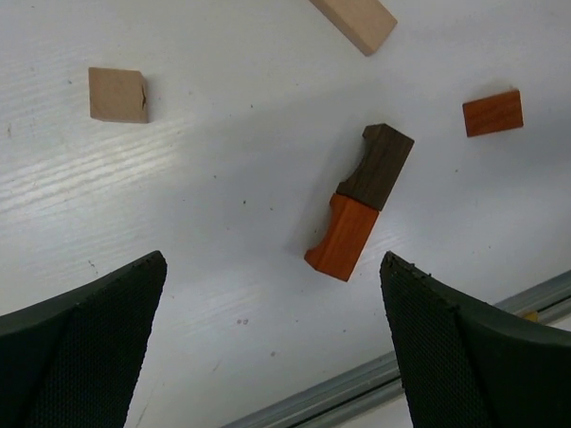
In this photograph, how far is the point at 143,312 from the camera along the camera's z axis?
0.419ft

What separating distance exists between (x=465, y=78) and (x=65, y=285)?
354 mm

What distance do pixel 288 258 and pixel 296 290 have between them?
0.029 metres

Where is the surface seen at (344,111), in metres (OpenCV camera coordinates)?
(0.046, -0.081, 0.292)

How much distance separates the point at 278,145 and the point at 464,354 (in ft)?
0.744

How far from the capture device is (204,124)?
26.8cm

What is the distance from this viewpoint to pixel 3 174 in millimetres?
243

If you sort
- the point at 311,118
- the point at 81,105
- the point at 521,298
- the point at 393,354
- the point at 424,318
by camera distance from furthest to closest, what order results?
the point at 521,298
the point at 393,354
the point at 311,118
the point at 81,105
the point at 424,318

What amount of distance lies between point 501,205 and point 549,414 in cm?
33.1

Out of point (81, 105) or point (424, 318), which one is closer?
point (424, 318)

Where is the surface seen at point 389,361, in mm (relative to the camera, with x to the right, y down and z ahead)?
(96, 136, 341)

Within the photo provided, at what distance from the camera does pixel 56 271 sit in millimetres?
259

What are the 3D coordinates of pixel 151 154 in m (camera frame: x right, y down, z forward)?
(-0.095, -0.042, 0.263)

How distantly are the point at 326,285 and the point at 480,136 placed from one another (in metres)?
0.188

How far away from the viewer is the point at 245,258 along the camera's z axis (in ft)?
0.956

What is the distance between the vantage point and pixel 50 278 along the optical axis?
25.9 cm

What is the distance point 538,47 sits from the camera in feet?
1.068

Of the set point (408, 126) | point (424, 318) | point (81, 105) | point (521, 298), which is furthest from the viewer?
point (521, 298)

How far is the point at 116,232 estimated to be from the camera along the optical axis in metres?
0.265

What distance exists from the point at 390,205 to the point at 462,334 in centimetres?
24.5

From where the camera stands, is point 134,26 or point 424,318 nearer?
point 424,318

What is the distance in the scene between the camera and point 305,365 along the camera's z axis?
32.0cm

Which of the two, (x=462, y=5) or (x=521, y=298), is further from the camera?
(x=521, y=298)
